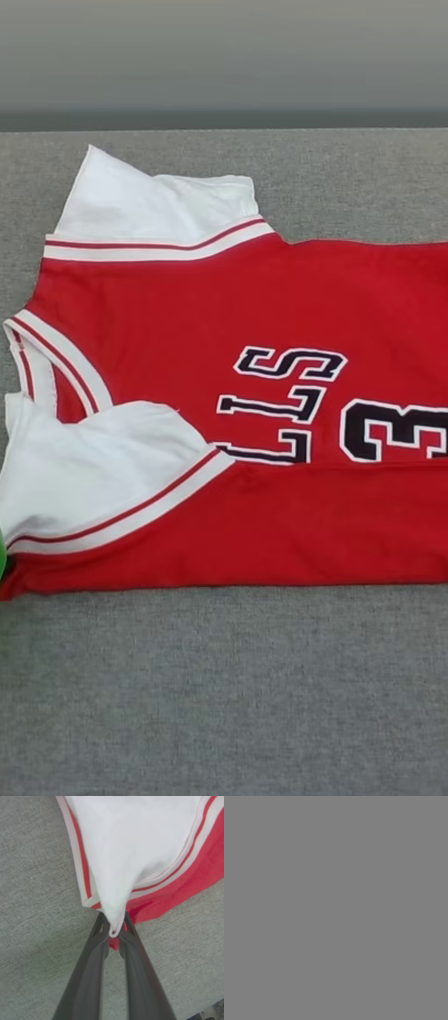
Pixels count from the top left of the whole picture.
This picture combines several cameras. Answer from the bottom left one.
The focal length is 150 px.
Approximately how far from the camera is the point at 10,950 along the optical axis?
10.5 centimetres

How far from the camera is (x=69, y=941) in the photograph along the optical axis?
0.109 meters

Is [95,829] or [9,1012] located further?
[9,1012]

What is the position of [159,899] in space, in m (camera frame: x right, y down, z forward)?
(0.034, -0.006, 0.109)

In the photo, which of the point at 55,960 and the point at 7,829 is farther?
the point at 55,960

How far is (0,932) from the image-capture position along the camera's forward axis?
3.99 inches

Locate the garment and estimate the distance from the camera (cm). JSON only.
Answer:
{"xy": [127, 843], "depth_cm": 9.8}

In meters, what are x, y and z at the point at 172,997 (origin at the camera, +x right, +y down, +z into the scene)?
(0.052, 0.078, 0.134)

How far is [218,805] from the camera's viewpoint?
99 millimetres

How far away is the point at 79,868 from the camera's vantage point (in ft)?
0.320

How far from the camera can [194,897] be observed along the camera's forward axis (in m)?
0.114

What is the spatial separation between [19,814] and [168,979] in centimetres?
16.2

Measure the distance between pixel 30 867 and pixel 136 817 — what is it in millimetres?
75

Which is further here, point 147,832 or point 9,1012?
point 9,1012

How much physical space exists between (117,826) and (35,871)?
0.196 ft

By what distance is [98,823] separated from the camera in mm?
93

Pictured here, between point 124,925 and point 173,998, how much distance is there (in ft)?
0.302

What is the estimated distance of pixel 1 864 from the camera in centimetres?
9.2
